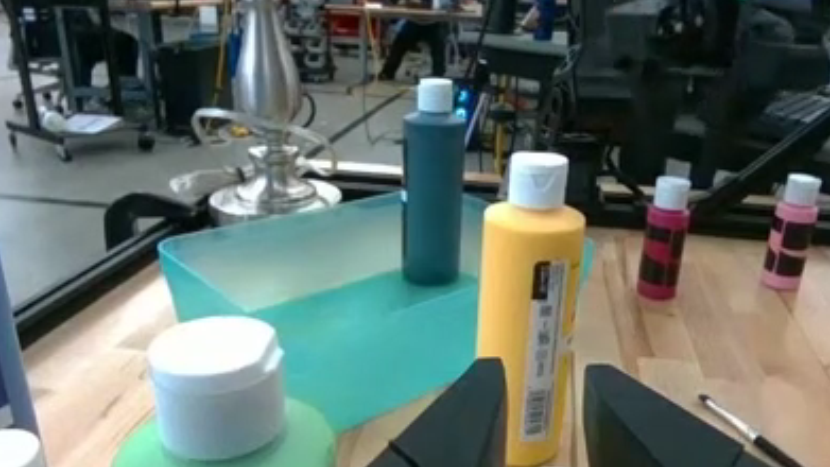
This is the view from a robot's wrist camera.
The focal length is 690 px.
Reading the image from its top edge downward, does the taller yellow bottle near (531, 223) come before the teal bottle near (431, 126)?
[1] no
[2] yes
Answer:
1
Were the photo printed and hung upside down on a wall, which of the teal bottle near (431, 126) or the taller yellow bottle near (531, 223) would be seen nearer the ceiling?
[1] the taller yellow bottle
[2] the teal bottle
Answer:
1
